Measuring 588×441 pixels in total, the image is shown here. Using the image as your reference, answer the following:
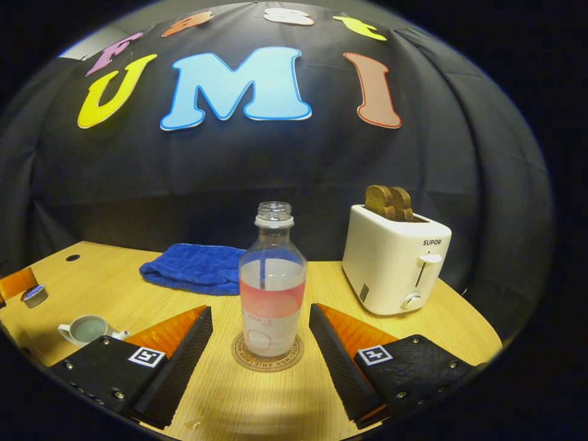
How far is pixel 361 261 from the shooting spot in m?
0.309

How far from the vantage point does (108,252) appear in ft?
1.220

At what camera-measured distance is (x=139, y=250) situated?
424 millimetres

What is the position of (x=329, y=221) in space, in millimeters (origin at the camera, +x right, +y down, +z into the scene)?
(85, 2, 458)

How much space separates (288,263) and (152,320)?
246 mm

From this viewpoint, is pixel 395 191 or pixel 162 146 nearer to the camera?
pixel 395 191

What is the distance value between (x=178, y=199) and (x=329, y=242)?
0.386 meters

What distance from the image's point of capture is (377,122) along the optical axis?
1.348ft

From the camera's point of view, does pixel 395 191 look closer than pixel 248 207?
Yes

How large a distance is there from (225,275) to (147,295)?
0.516 ft

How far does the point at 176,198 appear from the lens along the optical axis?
395 millimetres

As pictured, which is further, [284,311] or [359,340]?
[284,311]

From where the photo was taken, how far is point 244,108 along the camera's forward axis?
363 millimetres

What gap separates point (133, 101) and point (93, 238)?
1.764ft

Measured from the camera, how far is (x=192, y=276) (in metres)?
0.289

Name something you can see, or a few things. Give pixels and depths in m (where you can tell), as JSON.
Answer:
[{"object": "round coaster", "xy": [267, 358], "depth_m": 0.158}, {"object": "table", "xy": [124, 288], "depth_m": 0.244}, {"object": "open teapot", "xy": [88, 329]}, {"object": "water bottle", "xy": [271, 288]}, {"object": "teapot lid", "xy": [33, 294]}]

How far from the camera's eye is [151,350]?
0.172ft

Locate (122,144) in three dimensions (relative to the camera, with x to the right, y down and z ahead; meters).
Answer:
(-0.451, -0.247, 0.330)
